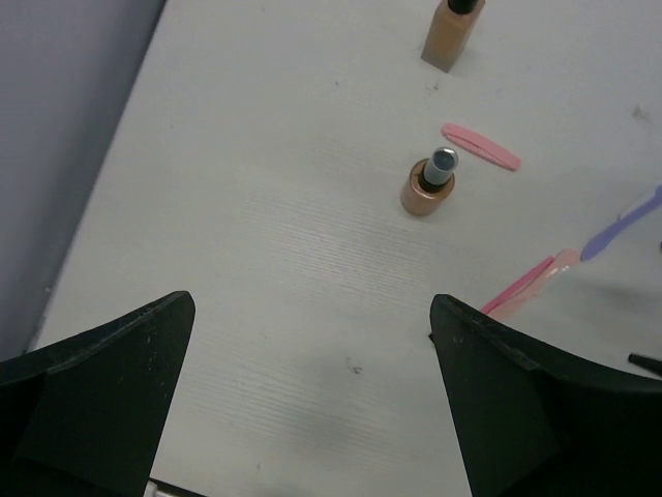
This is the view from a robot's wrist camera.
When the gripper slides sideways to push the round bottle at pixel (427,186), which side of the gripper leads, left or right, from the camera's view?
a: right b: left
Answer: a
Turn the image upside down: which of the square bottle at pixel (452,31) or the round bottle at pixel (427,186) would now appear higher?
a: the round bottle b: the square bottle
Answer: a
